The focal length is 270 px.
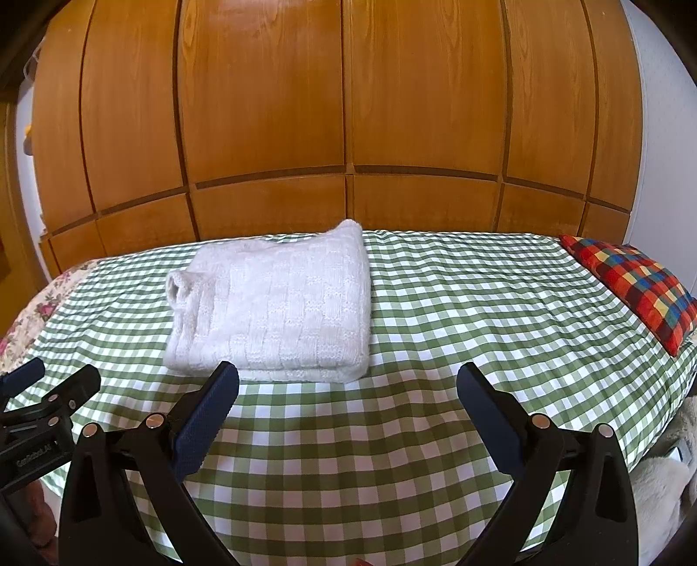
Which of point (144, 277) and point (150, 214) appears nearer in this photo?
point (144, 277)

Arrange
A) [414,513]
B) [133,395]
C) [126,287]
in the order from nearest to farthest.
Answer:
[414,513] < [133,395] < [126,287]

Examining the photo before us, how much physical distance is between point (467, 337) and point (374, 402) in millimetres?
143

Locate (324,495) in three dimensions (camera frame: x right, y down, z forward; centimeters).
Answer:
(-1.8, 15.3, 15.8)

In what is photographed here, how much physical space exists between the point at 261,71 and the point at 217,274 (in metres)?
0.449

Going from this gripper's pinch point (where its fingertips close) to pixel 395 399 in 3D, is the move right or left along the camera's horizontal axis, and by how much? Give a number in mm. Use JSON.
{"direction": "right", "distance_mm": 42}

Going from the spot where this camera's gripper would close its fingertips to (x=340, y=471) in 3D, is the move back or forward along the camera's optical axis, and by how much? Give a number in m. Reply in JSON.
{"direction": "forward", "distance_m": 0.046}

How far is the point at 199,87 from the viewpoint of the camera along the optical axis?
0.397m

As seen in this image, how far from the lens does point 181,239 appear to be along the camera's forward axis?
1.997ft

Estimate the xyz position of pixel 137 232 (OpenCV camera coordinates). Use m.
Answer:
(-0.596, -0.164, 0.574)

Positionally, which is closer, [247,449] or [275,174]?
[247,449]

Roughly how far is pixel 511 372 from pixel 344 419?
18.4 centimetres

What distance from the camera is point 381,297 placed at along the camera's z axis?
374mm

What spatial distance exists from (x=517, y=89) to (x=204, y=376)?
0.845m

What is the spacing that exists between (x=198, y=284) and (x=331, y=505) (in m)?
0.266

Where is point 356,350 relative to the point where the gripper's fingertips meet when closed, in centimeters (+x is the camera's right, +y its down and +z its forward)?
(0.6, 1.7, 10.5)

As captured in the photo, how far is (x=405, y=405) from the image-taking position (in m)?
0.227

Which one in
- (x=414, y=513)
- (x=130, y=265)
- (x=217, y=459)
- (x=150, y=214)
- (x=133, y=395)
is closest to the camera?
(x=414, y=513)

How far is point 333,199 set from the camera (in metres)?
0.591

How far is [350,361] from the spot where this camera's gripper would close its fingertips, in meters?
0.104

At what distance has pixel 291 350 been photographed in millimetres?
230

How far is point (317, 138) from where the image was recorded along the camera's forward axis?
508 mm

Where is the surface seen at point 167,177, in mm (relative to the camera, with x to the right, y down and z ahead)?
(-449, -279, 512)

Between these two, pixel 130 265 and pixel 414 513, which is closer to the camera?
pixel 414 513

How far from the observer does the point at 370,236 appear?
1.785 ft

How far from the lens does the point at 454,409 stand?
8.68 inches

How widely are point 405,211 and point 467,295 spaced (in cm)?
31.5
